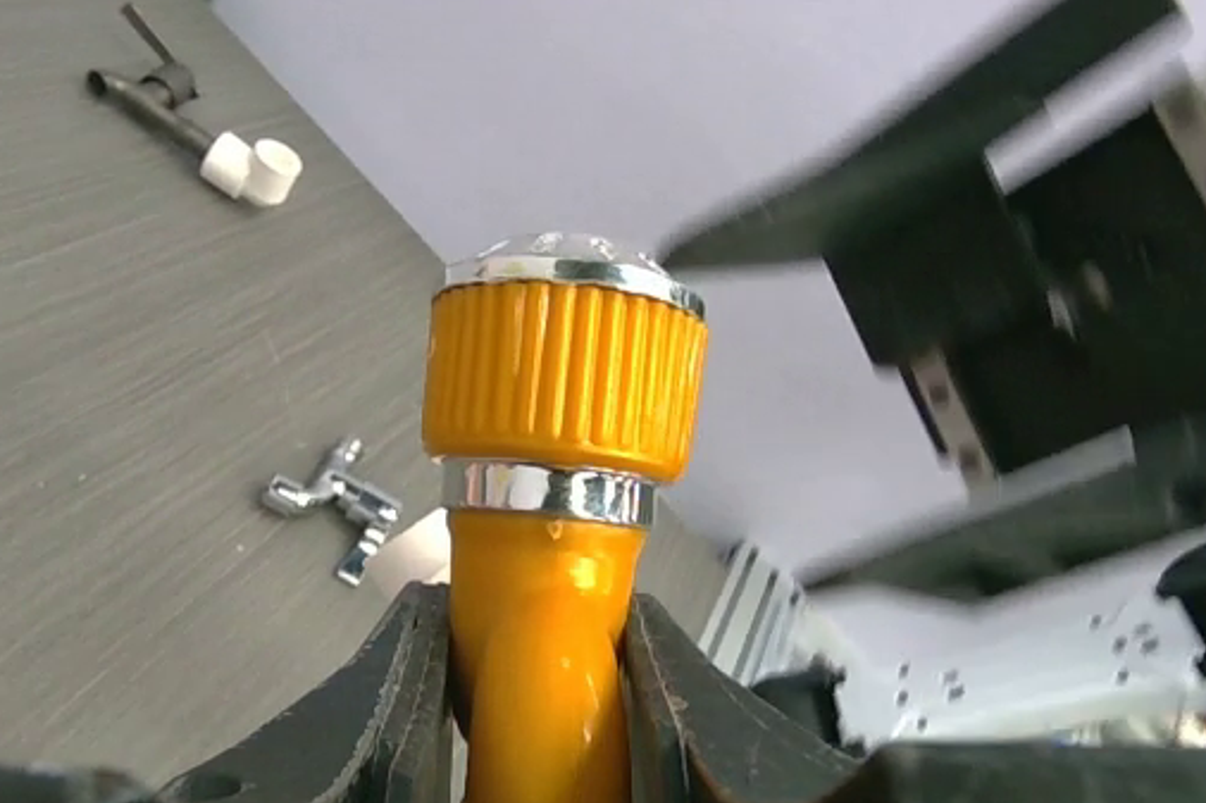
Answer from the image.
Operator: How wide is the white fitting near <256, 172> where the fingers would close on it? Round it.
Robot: Best guess: 6 centimetres.
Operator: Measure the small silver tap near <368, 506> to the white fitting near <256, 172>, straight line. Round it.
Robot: I get 26 centimetres.
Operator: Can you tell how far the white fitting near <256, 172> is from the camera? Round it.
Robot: Around 66 centimetres.
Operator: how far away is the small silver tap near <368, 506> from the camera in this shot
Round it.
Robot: Estimated at 59 centimetres.
